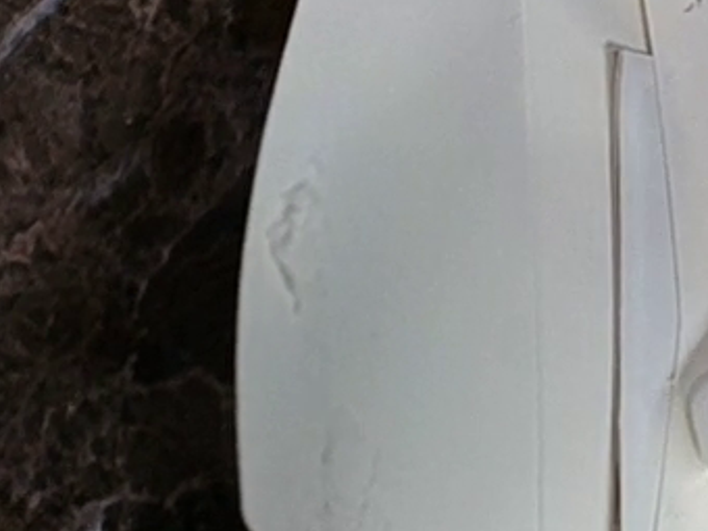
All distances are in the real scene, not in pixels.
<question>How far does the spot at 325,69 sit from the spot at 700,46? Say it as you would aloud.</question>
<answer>Seven centimetres.</answer>
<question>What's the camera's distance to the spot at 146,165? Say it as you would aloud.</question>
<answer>Eight centimetres.</answer>
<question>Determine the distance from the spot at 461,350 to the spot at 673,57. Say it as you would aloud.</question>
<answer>Six centimetres.</answer>
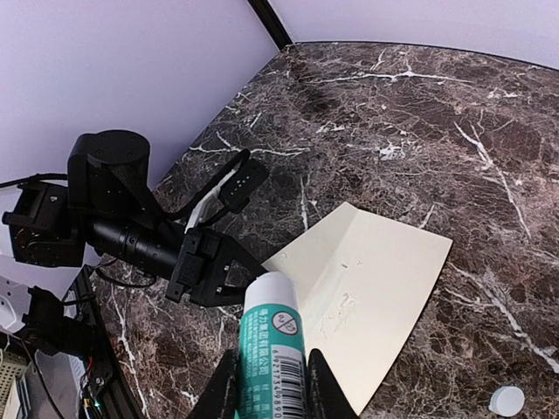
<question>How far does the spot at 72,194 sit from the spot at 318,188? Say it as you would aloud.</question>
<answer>Twenty-seven centimetres.</answer>
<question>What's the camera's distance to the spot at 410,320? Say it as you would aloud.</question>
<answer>Twenty-three centimetres.</answer>
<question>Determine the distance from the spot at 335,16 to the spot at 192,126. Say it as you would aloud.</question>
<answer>Thirty-nine centimetres.</answer>
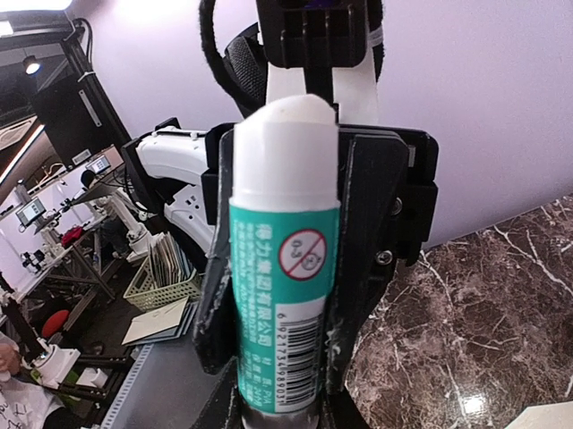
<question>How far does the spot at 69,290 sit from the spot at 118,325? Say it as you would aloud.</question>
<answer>One hundred four centimetres.</answer>
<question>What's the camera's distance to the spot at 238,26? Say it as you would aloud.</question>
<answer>Forty-five centimetres.</answer>
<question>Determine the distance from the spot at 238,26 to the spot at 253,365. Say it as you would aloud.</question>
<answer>Fifty-three centimetres.</answer>
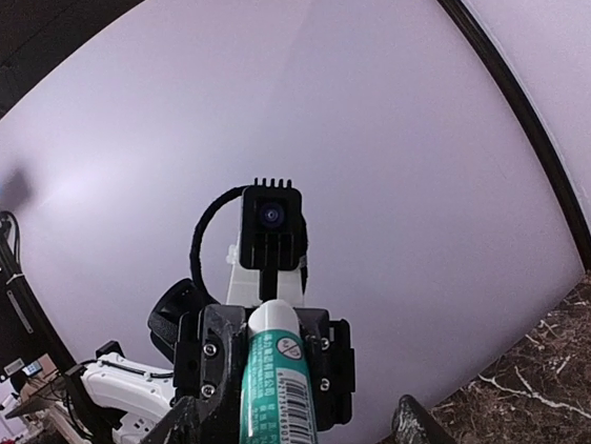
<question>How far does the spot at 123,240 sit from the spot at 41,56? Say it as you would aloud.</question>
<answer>Two hundred seventy-seven centimetres.</answer>
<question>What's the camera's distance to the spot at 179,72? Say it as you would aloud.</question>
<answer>Fifty-seven centimetres.</answer>
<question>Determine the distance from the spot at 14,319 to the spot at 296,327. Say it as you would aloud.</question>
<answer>Eighty-one centimetres.</answer>
